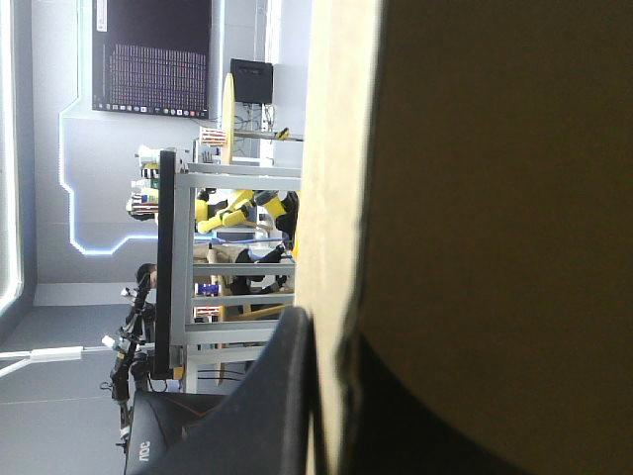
1. Which sits in front relative to the camera, the point at (41, 114) or the point at (146, 392)? Reply in plain English.
Between the point at (146, 392) and the point at (41, 114), the nearer to the camera turns out to be the point at (146, 392).
2. I'm wondering how far the point at (140, 252) is from the point at (65, 287). No need to be exact. Reply in plain English.
The real-world distance between the point at (65, 287) and the point at (140, 252) is approximately 0.9 m.
3. Compute the depth of the point at (78, 290) in camera coordinates. No need to be exact. Reply in plain English.
The point at (78, 290) has a depth from the camera of 5.9 m.
4. Please tell me whether the point at (140, 252) or the point at (464, 454) is farther from the camera. Reply in plain English.
For the point at (140, 252) versus the point at (464, 454), the deeper object is the point at (140, 252).
5. I want to know how far the point at (65, 287) is from the camera. No need to be exact. Reply in plain English.
The picture puts the point at (65, 287) at a depth of 5.9 m.
6. Depth of the point at (55, 173) from the viewer? No need to be exact. Reply in plain English.
The depth at the point at (55, 173) is 5.7 m.
7. Let me check the distance from the point at (55, 173) to the point at (146, 392). No need to be exact. Reply in plain English.
Taking depth into account, the point at (55, 173) and the point at (146, 392) are 4.8 m apart.
